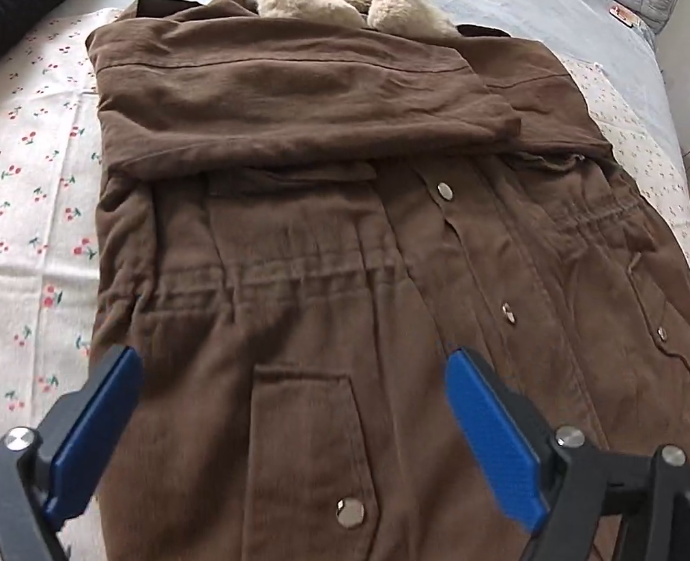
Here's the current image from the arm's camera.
Operator: How far off is the surface at x=299, y=439 from whoever took this picture in cm? Number only.
Robot: 20.1
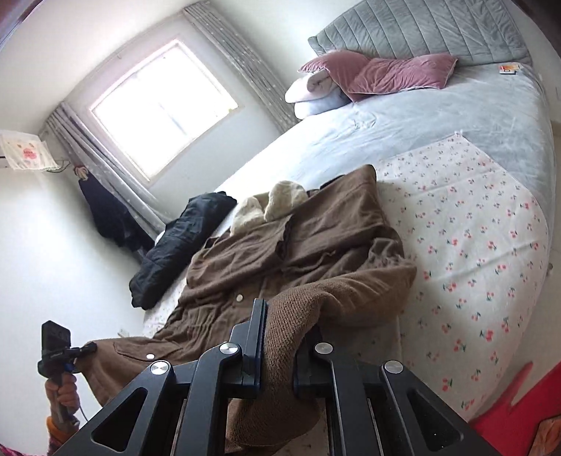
Operator: How far off is the surface at x=160, y=125 from whoever took this picture in cm? Number only.
Robot: 220.6
